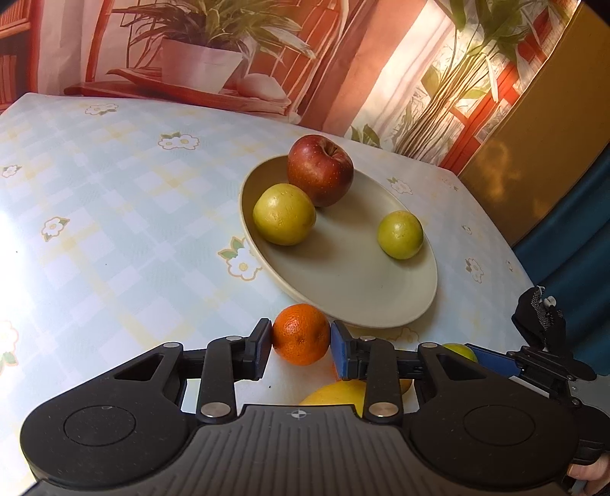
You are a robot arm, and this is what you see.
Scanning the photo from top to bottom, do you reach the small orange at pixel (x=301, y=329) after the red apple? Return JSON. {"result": "yes"}
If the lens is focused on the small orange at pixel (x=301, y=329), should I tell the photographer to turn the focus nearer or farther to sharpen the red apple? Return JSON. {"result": "farther"}
